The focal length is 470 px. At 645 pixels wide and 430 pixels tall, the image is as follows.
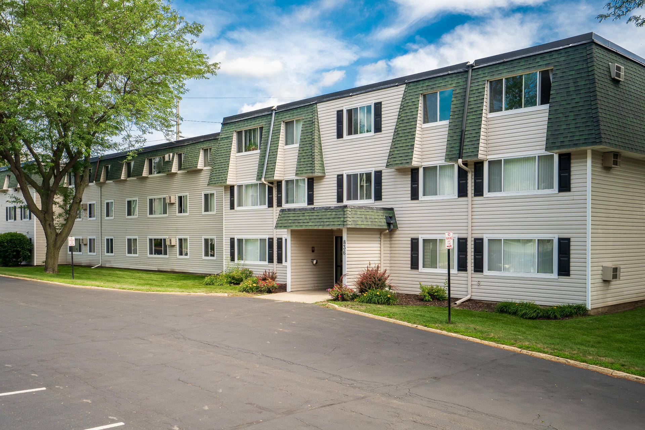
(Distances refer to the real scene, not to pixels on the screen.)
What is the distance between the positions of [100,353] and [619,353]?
11.4 m

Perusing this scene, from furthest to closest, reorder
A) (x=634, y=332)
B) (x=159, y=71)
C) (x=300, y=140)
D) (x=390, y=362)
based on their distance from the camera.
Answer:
(x=159, y=71)
(x=300, y=140)
(x=634, y=332)
(x=390, y=362)

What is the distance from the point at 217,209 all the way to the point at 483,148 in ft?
56.5

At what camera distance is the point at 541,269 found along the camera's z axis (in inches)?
622

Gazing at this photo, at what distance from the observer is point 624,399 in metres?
7.80

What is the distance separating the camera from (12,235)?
3866cm

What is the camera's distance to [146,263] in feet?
111

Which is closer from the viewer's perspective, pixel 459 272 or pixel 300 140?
pixel 459 272

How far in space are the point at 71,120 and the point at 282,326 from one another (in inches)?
710

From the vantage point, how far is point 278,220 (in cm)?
2105

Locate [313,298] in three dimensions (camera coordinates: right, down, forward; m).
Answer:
(-0.36, 3.36, 18.75)

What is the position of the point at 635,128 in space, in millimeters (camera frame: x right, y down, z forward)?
(10545, -2918, 15766)

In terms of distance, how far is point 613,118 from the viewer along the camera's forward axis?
14.9m

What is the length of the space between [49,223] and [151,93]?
33.8 feet

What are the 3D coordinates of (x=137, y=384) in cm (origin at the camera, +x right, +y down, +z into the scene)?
(-311, 286, 788)

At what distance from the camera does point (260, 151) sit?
24.7 m

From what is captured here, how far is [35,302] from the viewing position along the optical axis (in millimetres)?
16953

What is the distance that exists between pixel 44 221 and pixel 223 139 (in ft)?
41.3

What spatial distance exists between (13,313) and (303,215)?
10.9 meters

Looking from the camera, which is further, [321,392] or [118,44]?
[118,44]

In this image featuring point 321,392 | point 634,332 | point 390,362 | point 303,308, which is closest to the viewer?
point 321,392

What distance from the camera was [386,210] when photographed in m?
19.7

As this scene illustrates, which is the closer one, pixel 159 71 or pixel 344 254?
pixel 344 254
